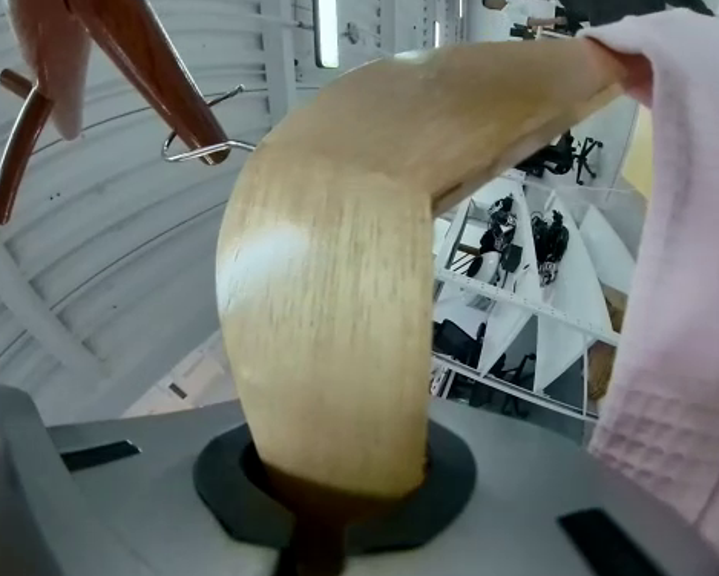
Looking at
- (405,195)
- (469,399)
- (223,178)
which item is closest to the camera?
(405,195)

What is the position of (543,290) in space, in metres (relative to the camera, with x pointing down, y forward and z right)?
(0.049, 1.473, 1.354)

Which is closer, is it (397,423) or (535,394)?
(397,423)

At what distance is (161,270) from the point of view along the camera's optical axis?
1181mm

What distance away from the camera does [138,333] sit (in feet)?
3.504

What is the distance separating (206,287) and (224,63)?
60.45 inches

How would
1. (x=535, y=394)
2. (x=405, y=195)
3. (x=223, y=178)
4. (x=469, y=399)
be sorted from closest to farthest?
(x=405, y=195), (x=535, y=394), (x=223, y=178), (x=469, y=399)

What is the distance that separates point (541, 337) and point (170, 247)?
7.939 feet

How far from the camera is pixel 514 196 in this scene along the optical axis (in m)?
1.832

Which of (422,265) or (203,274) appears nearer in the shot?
(422,265)

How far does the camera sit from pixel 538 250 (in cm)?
152.5

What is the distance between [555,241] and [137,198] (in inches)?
107.79

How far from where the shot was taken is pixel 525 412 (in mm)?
1678

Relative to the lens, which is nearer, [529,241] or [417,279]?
[417,279]

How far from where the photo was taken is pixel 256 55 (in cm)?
103.7

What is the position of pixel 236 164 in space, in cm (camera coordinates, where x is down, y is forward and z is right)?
(-86.6, 136.7, -87.4)

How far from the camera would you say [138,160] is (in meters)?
0.806

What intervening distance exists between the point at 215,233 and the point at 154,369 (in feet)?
3.298

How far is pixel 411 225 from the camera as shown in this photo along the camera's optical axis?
41mm

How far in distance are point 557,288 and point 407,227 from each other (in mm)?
1756

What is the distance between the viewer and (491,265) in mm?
1389

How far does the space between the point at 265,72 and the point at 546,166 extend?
3175mm

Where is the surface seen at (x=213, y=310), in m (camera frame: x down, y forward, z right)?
(0.177, 1.452, -1.014)
